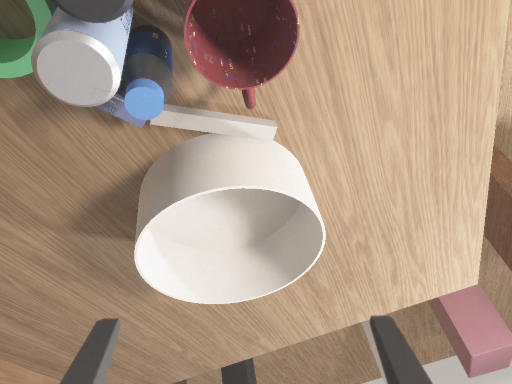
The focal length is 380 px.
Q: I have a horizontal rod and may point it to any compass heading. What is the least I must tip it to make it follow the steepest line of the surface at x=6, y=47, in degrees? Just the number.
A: 90
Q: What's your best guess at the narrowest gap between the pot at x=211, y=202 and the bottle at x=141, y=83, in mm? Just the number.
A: 93
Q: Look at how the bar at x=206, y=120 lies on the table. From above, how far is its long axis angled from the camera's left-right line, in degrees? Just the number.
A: 16
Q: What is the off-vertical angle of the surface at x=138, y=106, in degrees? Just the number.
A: 90
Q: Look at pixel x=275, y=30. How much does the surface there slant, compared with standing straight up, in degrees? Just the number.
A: 5
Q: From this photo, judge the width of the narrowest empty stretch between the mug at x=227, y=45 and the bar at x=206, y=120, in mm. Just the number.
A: 50
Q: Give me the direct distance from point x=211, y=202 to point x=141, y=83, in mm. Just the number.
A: 261
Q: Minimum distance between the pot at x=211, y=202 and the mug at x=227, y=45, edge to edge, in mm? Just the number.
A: 67
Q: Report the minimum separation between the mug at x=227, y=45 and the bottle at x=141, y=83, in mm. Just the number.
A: 25
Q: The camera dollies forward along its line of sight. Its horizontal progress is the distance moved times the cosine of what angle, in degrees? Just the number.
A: 44
